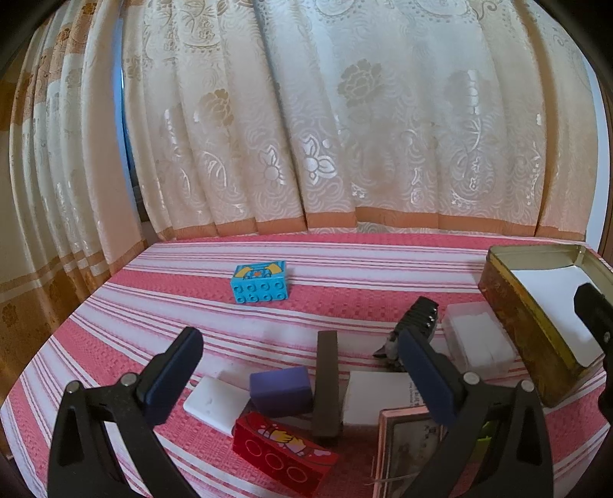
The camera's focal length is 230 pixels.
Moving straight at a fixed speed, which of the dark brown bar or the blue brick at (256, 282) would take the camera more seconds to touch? the blue brick
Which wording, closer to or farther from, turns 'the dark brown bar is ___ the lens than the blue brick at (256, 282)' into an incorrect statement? farther from
